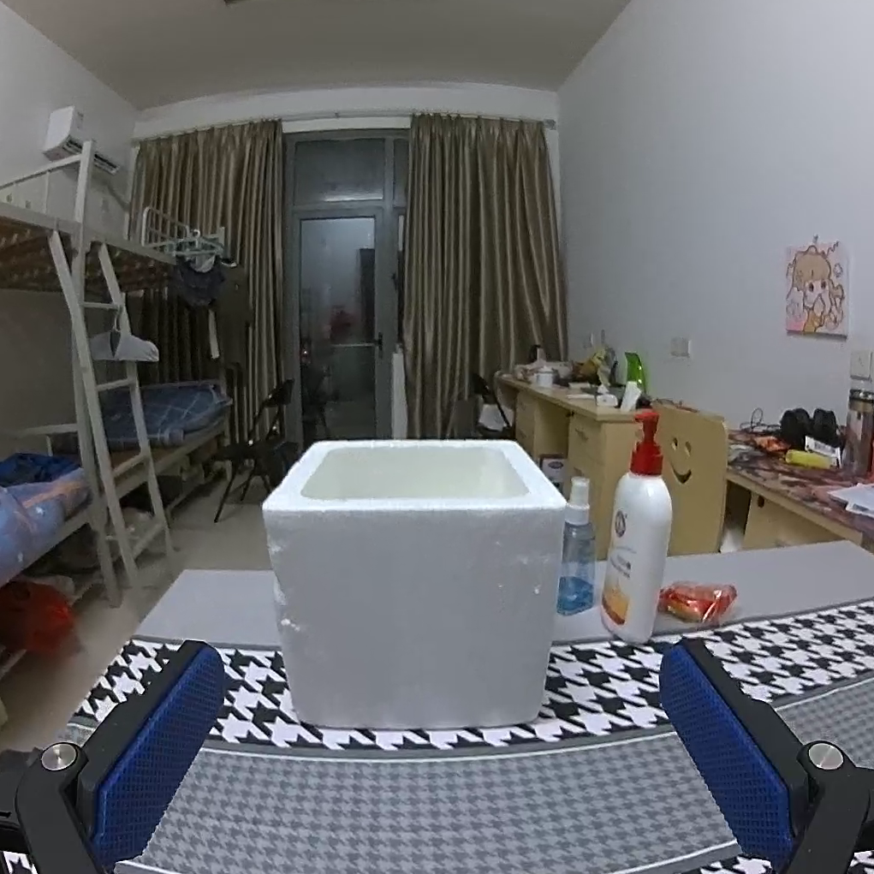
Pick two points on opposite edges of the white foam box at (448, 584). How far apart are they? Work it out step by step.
Real size ≈ 16.2 cm
Opposite edges: (277, 585), (555, 584)
Size in the image = √((555 − 277)² + (585 − 584)²) = 278 px
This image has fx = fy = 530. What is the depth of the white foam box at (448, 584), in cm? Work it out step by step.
Depth = focal length × real size ÷ size in the image = 530 × 16.2 ÷ 278 = 30.9 cm
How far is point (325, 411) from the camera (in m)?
3.967
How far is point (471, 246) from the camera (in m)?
3.575
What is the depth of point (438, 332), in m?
3.696
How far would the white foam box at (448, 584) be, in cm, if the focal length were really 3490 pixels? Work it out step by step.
Depth = focal length × real size ÷ size in the image = 3490 × 16.2 ÷ 278 = 203.4 cm
